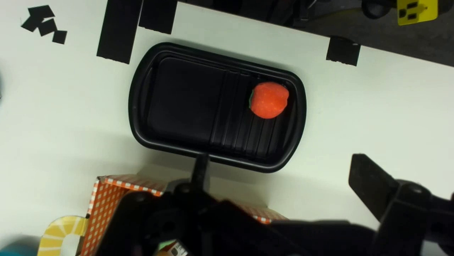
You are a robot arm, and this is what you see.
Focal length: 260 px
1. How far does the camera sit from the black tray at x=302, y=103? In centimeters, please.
38.0 cm.
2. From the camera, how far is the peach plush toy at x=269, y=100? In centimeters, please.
The depth is 35.2 cm.
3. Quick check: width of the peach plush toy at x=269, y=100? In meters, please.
Somewhere near 0.051 m.
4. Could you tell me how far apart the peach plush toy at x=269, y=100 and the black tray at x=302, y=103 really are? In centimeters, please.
Straight line: 6.0 cm.
